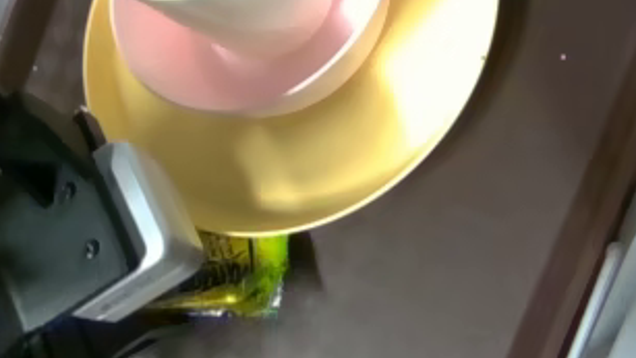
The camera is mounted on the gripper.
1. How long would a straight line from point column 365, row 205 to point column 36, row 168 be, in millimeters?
Roughly 143 mm.
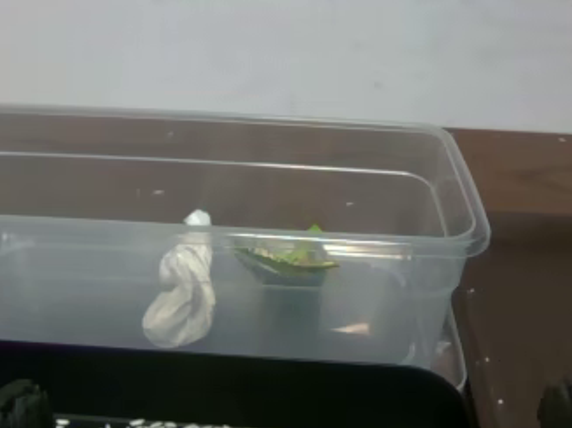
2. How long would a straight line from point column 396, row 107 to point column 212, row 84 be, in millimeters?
Roughly 196 mm.
